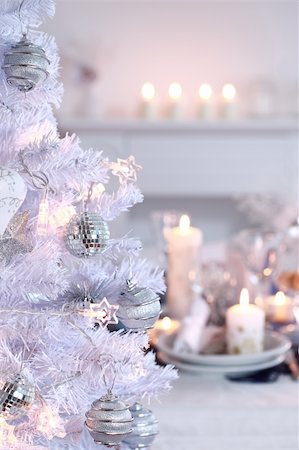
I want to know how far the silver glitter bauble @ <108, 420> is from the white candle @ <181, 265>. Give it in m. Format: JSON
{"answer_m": 0.87}
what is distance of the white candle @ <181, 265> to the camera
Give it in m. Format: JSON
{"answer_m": 2.22}
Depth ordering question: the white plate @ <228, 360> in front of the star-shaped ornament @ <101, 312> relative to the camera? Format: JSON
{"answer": false}
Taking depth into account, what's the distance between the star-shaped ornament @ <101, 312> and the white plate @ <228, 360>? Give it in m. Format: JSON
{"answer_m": 0.46}
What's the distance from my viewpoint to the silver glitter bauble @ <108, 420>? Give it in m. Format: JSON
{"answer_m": 1.37}
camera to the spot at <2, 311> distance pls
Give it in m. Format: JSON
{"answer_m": 1.38}
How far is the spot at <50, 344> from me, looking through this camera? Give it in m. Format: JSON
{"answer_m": 1.42}
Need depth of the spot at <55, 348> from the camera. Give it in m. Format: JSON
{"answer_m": 1.43}
